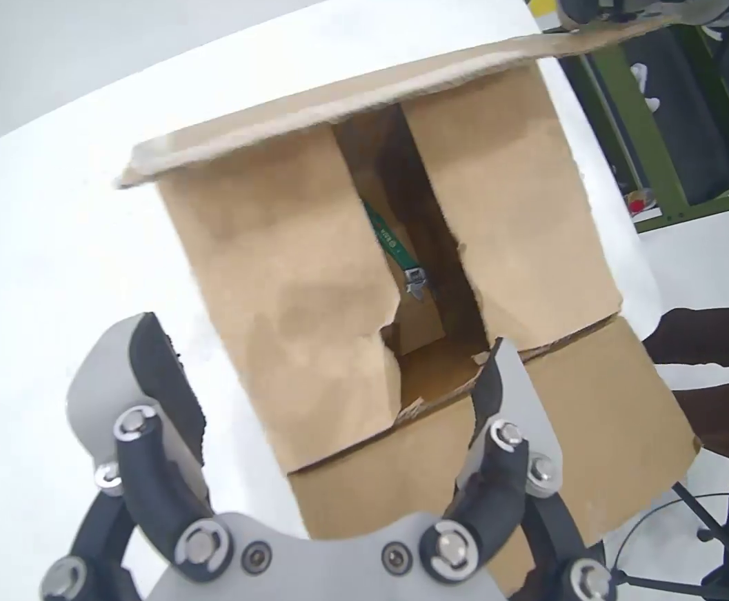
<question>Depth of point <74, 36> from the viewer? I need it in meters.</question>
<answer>About 0.871 meters</answer>
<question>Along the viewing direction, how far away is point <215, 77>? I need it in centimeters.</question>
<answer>About 37.2 centimeters</answer>
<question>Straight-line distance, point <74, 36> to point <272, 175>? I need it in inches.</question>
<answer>About 49.1 inches</answer>
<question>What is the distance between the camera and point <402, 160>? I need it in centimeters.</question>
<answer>About 40.0 centimeters</answer>
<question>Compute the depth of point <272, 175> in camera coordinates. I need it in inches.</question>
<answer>About 8.7 inches</answer>
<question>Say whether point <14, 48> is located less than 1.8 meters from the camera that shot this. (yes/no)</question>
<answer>Yes</answer>
